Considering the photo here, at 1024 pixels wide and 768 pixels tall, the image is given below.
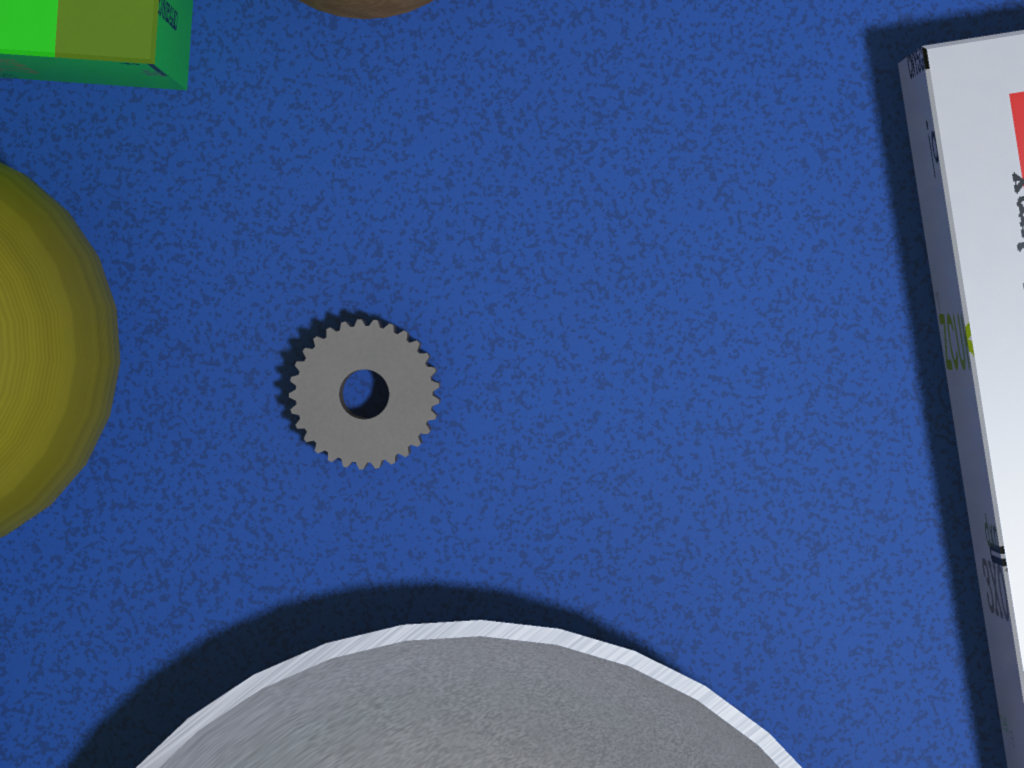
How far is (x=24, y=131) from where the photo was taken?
2.018 ft

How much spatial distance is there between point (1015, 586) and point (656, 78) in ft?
0.409

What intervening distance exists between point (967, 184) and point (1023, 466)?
0.178 feet

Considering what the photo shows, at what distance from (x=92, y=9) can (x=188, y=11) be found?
52mm

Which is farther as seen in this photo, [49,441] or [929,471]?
[929,471]

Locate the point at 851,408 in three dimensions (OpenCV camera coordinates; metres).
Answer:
(0.068, 0.005, 0.616)

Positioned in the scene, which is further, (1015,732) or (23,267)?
(1015,732)

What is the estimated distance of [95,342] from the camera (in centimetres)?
56.6

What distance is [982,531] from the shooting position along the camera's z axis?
0.599 meters

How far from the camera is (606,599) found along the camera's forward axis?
616 mm

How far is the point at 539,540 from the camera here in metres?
0.616

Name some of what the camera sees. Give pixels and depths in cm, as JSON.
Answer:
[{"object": "gear", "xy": [332, 409], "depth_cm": 60.1}]

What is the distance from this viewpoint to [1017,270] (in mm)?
579

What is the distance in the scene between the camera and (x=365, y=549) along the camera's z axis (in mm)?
616

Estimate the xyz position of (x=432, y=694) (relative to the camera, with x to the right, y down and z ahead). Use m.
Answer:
(-0.015, 0.060, 0.596)

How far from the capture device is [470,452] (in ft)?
2.021

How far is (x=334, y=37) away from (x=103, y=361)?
8.9 cm

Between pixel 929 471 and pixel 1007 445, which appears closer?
pixel 1007 445
